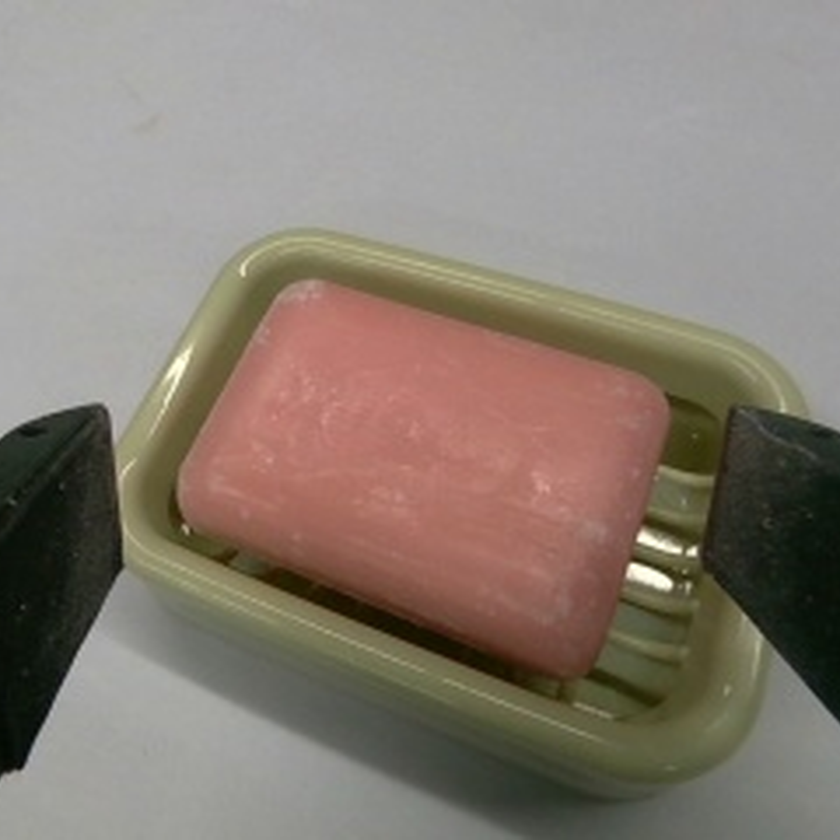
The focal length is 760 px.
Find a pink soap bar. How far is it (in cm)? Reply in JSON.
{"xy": [425, 456], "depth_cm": 12.8}
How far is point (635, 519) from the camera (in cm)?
12.3
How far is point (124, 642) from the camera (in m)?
0.166
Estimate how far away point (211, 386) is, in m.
0.162
